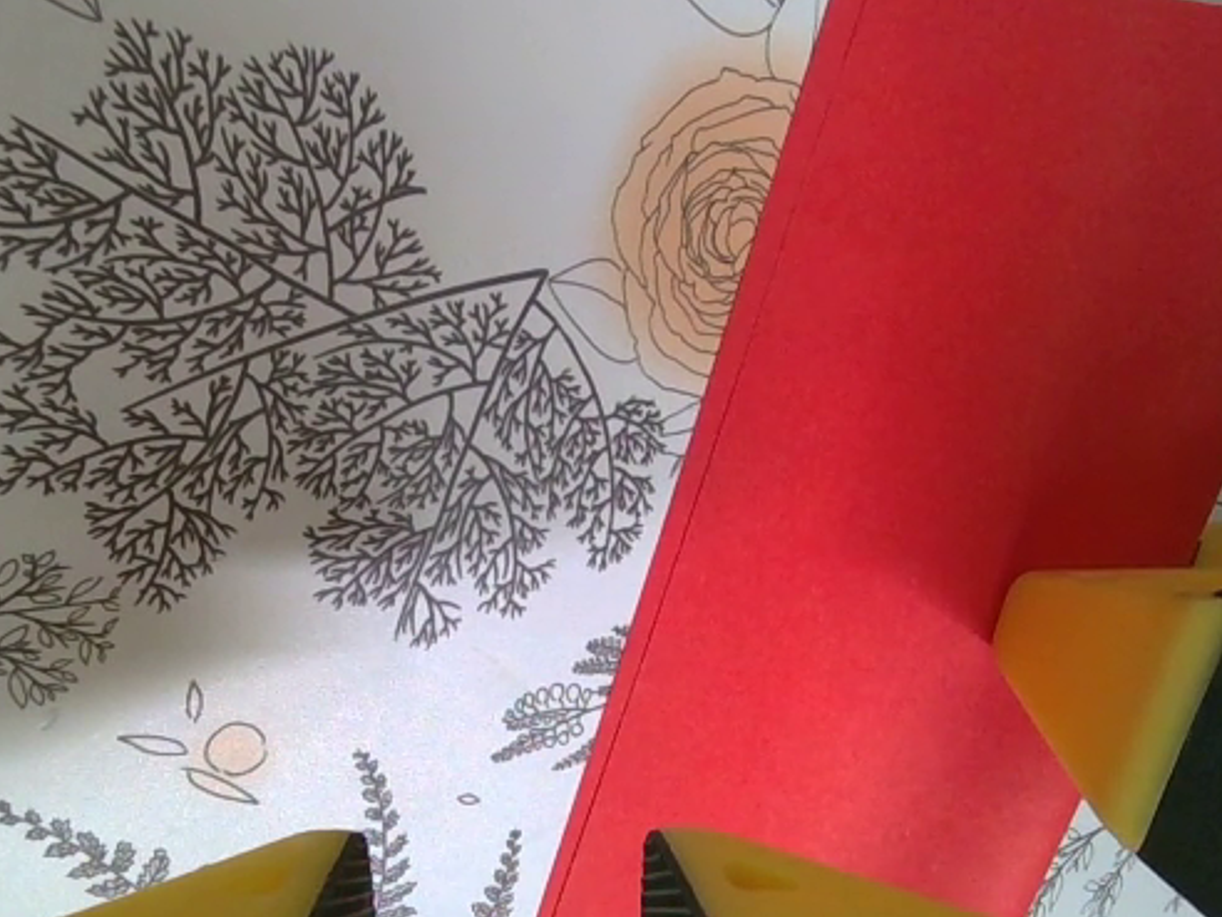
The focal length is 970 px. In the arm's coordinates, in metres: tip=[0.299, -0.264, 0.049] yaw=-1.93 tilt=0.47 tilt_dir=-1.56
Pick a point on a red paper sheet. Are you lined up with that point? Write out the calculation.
Red paper sheet: at (997, 359)
Where the gripper would land: (390, 716)
Gap right in the image ≈ 0.096 m
Gap up in the image ≈ 0.039 m
Image right, in the arm's axes = (cos(yaw), sin(yaw)) = (cos(-1.93), sin(-1.93)) = (-0.352, -0.936)
Image up, in the arm's axes = (-sin(yaw), cos(yaw)) = (0.936, -0.352)
Move = gap right × image right + gap up × image up = 0.096 × (-0.352, -0.936) + 0.039 × (0.936, -0.352) = (0.003, -0.104) m
Target = tip + move = (0.299, -0.264) + (0.003, -0.104) = (0.302, -0.368) m
Distance to move = √(0.003² + (-0.104)²) = 0.104 m
Lined up (within 0.02 m)? 0.104 ≥ 0.02, so no
